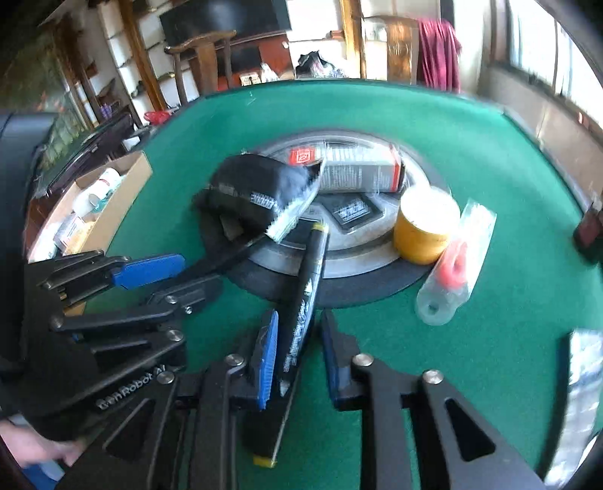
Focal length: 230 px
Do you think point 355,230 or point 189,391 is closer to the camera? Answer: Point 189,391.
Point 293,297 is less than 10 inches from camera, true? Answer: Yes.
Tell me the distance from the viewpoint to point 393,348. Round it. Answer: 5 inches.
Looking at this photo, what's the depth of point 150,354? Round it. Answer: 3 inches.
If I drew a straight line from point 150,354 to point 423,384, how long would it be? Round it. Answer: 4 inches.
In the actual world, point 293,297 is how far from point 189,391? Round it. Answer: 3 inches.
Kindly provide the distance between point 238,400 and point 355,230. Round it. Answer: 5 inches.
